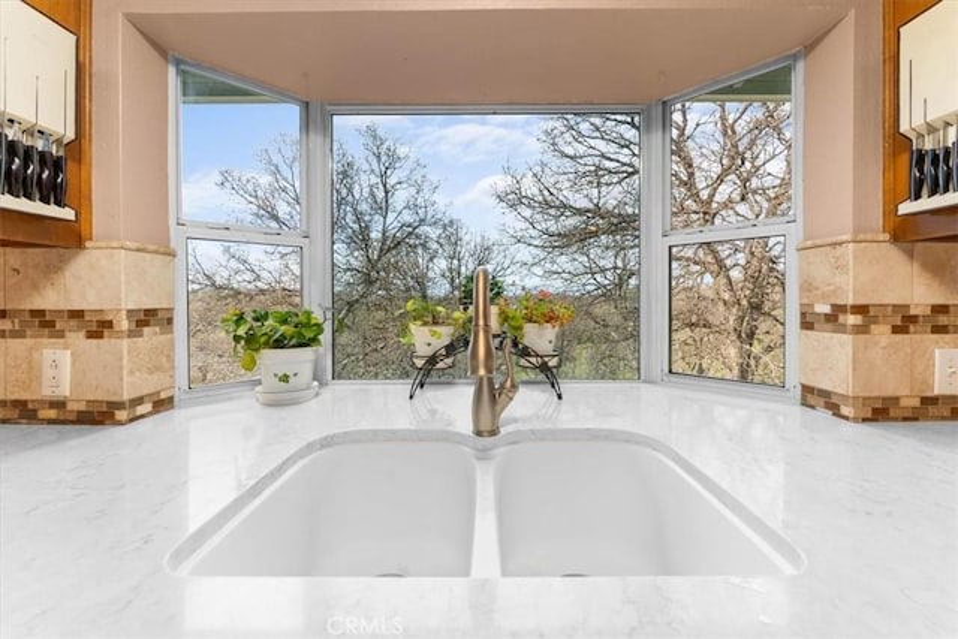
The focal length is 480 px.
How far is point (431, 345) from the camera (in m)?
1.633
